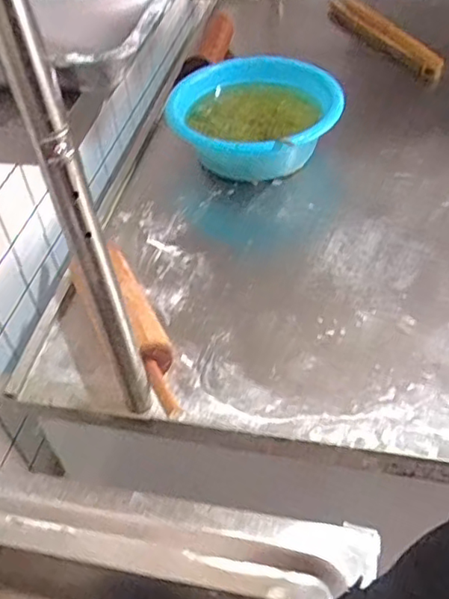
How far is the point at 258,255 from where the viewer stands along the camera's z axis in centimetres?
105.8

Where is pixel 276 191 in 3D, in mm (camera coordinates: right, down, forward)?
(102, -216, 1175)

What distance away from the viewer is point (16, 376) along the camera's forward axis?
906 millimetres

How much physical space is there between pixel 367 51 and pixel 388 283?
3.121 feet

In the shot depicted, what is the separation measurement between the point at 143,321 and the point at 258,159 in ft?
1.422

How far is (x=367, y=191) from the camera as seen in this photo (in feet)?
3.874

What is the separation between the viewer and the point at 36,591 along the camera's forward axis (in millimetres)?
754

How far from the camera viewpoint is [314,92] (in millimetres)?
1202

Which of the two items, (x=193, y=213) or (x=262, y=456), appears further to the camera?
(x=193, y=213)

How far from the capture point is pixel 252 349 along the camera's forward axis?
0.899m

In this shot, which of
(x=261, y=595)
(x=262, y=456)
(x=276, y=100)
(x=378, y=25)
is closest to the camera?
(x=261, y=595)

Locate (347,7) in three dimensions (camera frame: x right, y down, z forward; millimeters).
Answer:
(361, -862, 1722)

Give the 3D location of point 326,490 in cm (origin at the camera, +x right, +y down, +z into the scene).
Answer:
(14.1, 26.4, 84.1)

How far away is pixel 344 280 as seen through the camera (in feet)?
3.271

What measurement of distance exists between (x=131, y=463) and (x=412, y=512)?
41.0cm

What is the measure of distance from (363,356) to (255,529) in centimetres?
35.5

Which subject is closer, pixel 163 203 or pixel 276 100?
pixel 163 203

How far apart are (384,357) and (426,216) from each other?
0.341 meters

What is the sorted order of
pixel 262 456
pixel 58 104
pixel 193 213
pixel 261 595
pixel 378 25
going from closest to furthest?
1. pixel 58 104
2. pixel 261 595
3. pixel 262 456
4. pixel 193 213
5. pixel 378 25

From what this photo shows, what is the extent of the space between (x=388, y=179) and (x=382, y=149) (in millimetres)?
80

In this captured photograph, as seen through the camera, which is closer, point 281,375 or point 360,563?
point 360,563

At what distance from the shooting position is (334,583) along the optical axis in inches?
22.63

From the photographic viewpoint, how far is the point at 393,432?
31.24 inches
